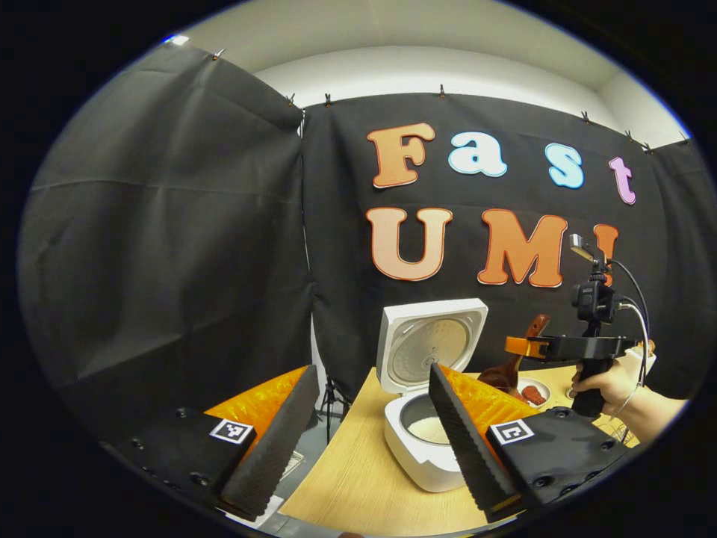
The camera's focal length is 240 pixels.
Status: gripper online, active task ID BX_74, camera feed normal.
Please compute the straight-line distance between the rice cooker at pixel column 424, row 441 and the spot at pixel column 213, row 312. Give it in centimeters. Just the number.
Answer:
63
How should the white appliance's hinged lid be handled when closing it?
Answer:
Push it down gently from the top until it shuts, keeping fingers and gripper jaws clear of the rim.
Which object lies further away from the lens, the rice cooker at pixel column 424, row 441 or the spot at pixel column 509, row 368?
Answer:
rice cooker
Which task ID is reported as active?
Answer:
The active task ID is BX_74.
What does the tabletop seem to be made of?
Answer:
The tabletop seems to be made of light-coloured wood.
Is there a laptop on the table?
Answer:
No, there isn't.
